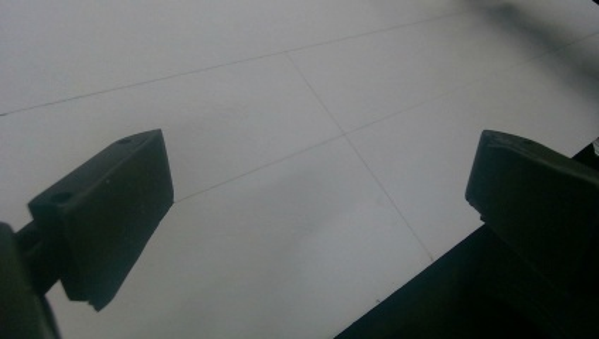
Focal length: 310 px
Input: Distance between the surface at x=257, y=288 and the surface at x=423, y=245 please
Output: 11 cm
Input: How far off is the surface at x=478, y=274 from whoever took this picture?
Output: 20 cm
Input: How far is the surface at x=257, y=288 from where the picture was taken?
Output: 17 cm
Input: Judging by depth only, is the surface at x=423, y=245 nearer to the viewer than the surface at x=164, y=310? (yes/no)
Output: No
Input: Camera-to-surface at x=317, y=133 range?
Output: 23 cm
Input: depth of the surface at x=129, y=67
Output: 21 cm
